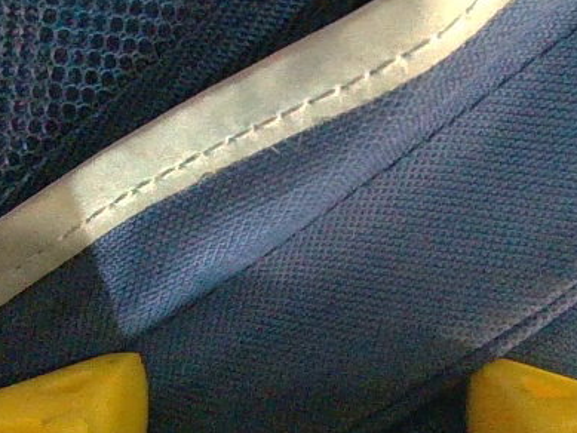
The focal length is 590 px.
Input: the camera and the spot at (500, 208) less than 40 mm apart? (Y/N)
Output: N
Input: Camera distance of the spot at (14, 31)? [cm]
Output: around 8.6 cm
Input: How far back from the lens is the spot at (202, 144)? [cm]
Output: around 8.5 cm
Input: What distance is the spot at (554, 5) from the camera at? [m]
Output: around 0.079 m
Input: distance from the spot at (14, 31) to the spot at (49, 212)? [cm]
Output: around 2.8 cm
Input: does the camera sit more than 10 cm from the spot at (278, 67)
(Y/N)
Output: N
